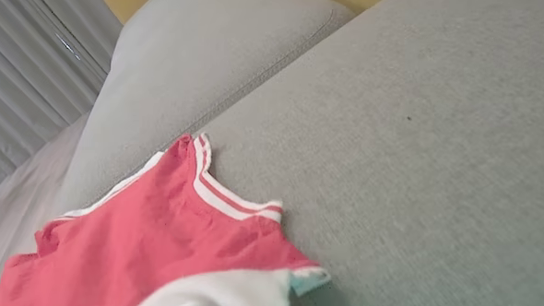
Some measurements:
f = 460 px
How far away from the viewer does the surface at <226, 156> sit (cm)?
34.8 cm or so.

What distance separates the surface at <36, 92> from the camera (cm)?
Somewhere near 358.3 cm.

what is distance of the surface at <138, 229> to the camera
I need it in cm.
29.0 cm, roughly.

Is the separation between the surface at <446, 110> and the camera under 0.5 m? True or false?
True

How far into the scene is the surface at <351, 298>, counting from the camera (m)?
Depth: 0.181 m.

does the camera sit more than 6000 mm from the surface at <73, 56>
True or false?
False

